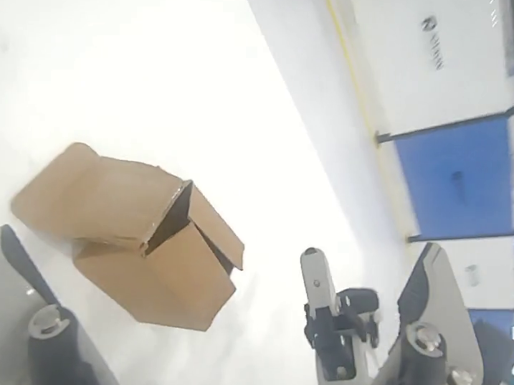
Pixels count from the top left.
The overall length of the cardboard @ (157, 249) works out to 16.4 centimetres.
